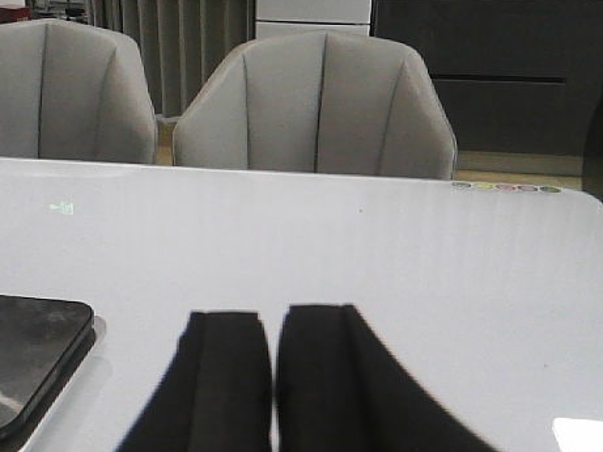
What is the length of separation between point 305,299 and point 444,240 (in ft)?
0.663

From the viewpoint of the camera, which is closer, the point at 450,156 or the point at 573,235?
the point at 573,235

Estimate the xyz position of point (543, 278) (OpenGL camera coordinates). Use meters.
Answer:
(0.224, -0.048, -0.626)

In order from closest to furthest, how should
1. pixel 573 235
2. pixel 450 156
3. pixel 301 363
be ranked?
pixel 301 363
pixel 573 235
pixel 450 156

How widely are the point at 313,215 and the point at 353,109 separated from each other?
0.439 meters

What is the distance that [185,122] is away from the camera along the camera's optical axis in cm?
108.7

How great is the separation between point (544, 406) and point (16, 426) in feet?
1.085

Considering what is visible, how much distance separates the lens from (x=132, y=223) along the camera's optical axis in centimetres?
71.0

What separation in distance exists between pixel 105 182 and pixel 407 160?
498 mm

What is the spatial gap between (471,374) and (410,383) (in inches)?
15.83

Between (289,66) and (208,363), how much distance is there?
1094 mm

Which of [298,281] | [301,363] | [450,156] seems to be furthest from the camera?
[450,156]

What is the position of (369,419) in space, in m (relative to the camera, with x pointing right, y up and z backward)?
(0.009, -0.027, -0.094)

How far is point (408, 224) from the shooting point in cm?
73.5

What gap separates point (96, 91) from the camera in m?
1.141

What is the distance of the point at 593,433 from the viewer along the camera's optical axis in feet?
1.413

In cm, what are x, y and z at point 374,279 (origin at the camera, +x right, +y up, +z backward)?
(6.7, -4.9, -60.9)

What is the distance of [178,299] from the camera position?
558 millimetres

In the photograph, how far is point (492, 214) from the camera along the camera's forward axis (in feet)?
2.533

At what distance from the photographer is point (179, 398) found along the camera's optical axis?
0.096m

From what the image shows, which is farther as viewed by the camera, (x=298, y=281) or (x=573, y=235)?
(x=573, y=235)

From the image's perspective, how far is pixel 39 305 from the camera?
0.462 m

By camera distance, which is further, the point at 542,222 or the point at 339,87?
the point at 339,87
